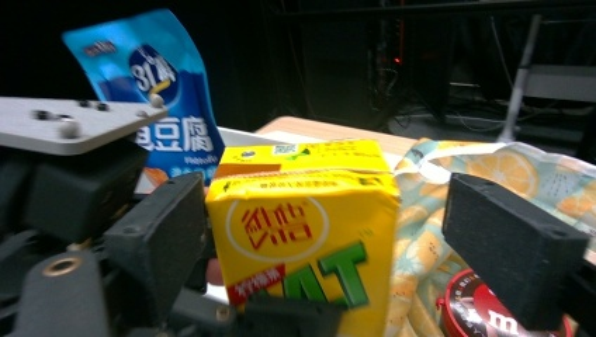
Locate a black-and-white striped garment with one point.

not in this picture

